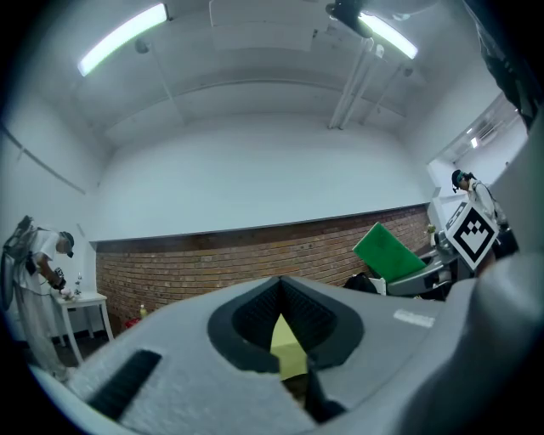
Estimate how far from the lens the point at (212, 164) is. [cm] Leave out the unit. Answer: 123.7
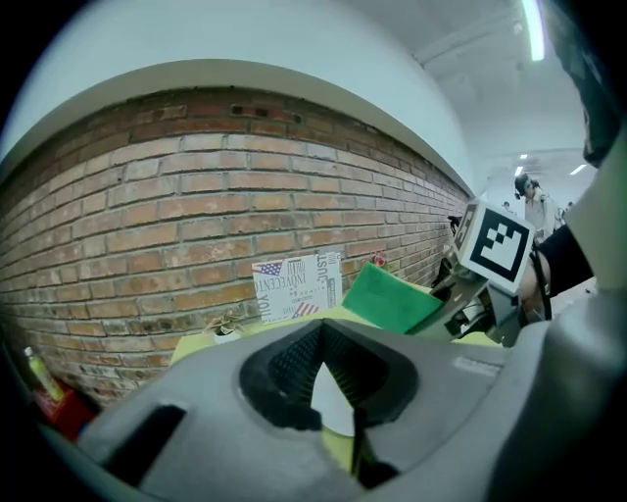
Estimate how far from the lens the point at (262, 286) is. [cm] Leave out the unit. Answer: 35.8
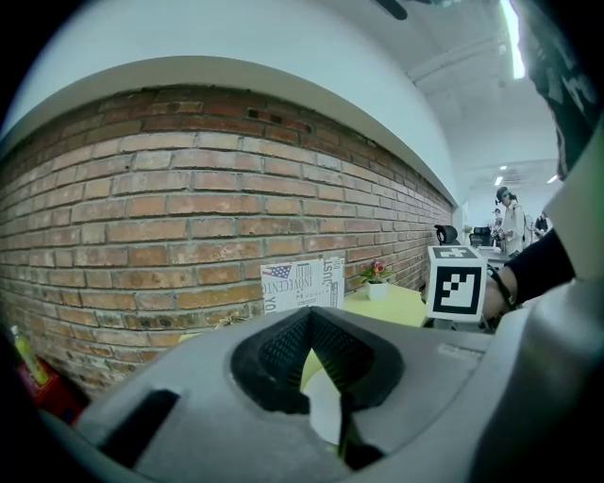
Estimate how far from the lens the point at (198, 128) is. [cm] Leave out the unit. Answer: 27.1
